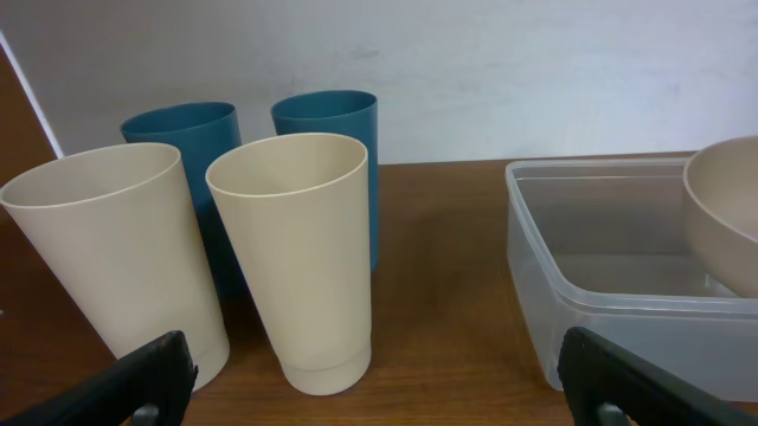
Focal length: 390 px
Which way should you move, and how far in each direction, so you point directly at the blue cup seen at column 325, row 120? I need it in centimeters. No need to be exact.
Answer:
left: 4 cm, then up: 1 cm
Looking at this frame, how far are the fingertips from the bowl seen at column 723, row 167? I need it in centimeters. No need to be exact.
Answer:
about 32 cm
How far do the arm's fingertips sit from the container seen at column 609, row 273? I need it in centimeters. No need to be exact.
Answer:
about 34 cm
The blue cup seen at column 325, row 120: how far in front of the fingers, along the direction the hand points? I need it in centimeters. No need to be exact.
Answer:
about 21 cm
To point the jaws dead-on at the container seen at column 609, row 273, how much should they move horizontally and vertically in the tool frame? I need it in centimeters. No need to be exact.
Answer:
right: 22 cm, then down: 14 cm
